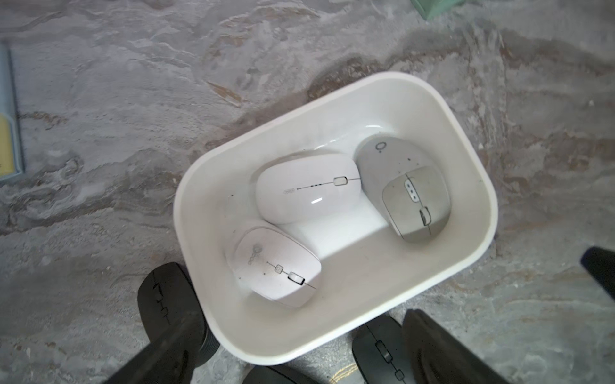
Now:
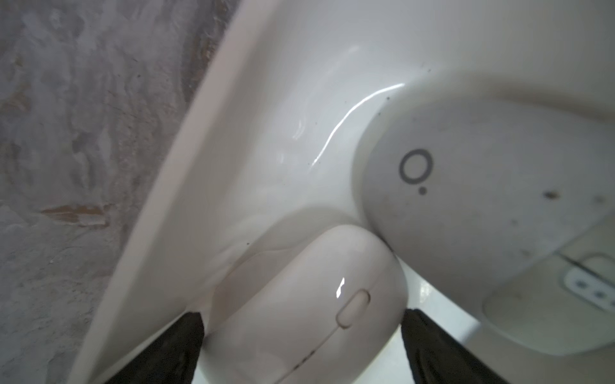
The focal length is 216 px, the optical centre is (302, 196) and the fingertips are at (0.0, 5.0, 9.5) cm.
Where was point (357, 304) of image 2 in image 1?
[342, 180]
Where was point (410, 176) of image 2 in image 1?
[378, 147]
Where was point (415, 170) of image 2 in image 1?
[380, 146]
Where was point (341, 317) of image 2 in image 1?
[335, 180]
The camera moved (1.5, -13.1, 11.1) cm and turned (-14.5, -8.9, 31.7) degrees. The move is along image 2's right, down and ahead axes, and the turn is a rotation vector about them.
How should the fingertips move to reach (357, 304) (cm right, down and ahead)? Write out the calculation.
Same point in image 1: (342, 180)
Lens distortion: small
Corrected for the turn = (342, 180) rotated by (14.5, 8.9, -31.7) degrees = (348, 93)
Parallax in y = 93 - 304 = -211 px
Pixels from centre = 93 - 196 = -103 px
Depth = (focal length * move down - pixels from centre * move ahead) / parallax = (216 * (-13.1) - (-103) * 11.1) / (-211) = (-2829.6 - (-1143.3)) / (-211) = -1686.3 / (-211) = 8.0 cm
Right of the camera: about 2.1 cm
Down from the camera: about 3.8 cm
From the fingertips = (right, down, depth) - fingertips = (2.1, 3.8, 8.0) - (0.0, 5.0, 9.5) = (2.1, -1.2, -1.5) cm
Between the fingers? no
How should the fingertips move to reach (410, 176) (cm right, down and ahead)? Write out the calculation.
Same point in image 1: (378, 147)
Lens distortion: small
Corrected for the turn = (378, 147) rotated by (14.5, 8.9, -31.7) degrees = (367, 31)
Parallax in y = 31 - 176 = -145 px
Pixels from centre = 31 - 196 = -165 px
Depth = (focal length * move down - pixels from centre * move ahead) / parallax = (216 * (-13.1) - (-165) * 11.1) / (-145) = (-2829.6 - (-1831.5)) / (-145) = -998.1 / (-145) = 6.9 cm
Right of the camera = (x - centre x) * depth / focal length = (410 - 302) * 6.9 / 216 = 3.5 cm
Down from the camera = (y - centre y) * depth / focal length = (176 - 196) * 6.9 / 216 = -0.6 cm
From the fingertips = (right, down, depth) - fingertips = (3.5, -0.6, 6.9) - (0.0, 5.0, 9.5) = (3.5, -5.6, -2.6) cm
Between the fingers? no
